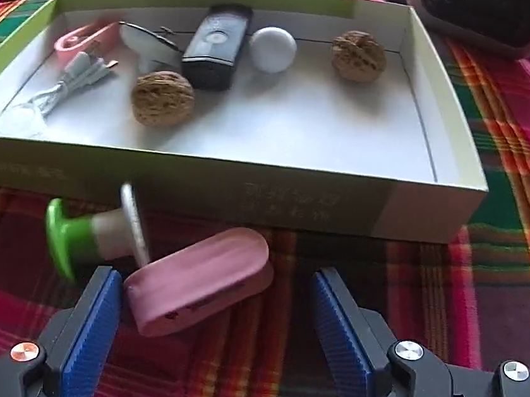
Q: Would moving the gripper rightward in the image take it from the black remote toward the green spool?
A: no
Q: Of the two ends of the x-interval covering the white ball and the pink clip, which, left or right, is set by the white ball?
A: right
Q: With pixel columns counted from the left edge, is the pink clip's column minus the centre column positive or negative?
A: negative
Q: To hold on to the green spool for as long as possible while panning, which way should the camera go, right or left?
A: left
